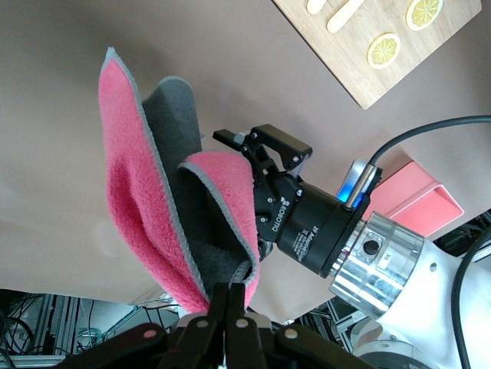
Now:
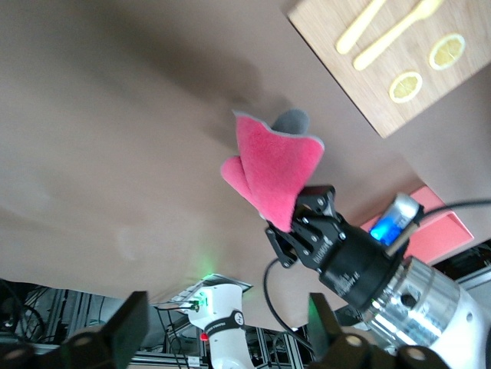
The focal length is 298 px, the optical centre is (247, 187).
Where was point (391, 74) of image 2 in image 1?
[368, 36]
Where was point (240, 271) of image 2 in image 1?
hidden
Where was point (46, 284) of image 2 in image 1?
[21, 289]
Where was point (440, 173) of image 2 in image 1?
[427, 146]
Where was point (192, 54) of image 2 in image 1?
[150, 20]
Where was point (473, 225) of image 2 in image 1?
[463, 200]
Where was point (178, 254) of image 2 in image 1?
hidden
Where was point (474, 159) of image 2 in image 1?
[460, 129]
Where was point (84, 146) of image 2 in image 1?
[43, 131]
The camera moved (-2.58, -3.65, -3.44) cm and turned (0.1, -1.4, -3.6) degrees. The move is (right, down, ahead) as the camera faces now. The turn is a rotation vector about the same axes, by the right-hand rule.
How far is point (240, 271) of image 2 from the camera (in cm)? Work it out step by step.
Match in image 1: hidden, so can't triangulate
Depth ≈ 95.8 cm
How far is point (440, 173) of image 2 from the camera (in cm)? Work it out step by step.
Match in image 1: (427, 146)
Lens distortion: small
With the camera's turn undone = (427, 146) rotated by (-0.1, 1.4, 3.6) degrees = (439, 158)
Disparity in y = 158 − 173 = -15 px
Pixels from centre = 158 − 187 = -29 px
Depth = (focal length × move down − pixels from centre × move ahead) / disparity = (298 × (-3.65) − (-29) × (-3.44)) / (-15) = (-1087.7 − 99.76) / (-15) = -1187.46 / (-15) = 79.2 cm
